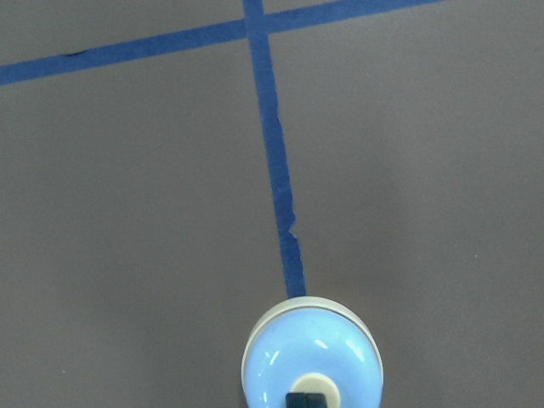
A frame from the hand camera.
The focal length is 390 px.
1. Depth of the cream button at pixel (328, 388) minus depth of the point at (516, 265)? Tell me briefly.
Estimated -2.7 cm.
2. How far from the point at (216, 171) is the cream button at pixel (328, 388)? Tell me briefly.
Around 11.2 cm.
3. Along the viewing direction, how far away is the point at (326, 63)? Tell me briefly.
Looks like 19.5 cm.
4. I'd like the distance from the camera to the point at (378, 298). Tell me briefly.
About 19.2 cm.
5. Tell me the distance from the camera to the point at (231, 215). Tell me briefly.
Roughly 19.8 cm from the viewpoint.
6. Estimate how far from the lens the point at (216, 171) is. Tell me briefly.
Roughly 19.9 cm from the viewpoint.
